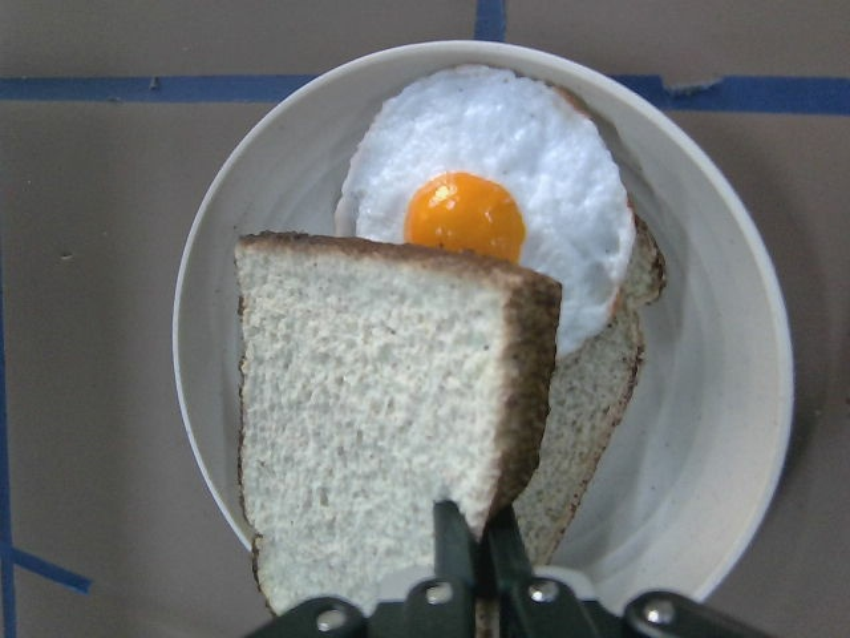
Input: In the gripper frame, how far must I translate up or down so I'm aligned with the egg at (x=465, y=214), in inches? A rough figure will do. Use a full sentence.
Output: The TCP, moving up or down in the tool frame to center on the egg at (x=465, y=214), needs to go 3 in up.
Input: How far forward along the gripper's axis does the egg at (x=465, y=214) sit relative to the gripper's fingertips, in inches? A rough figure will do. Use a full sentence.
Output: Projected onto the approach axis, the distance from the fingertips to the egg at (x=465, y=214) comes to 1 in.
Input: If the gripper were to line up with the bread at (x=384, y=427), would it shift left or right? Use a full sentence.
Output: For alignment with the bread at (x=384, y=427), the direction of travel is left.
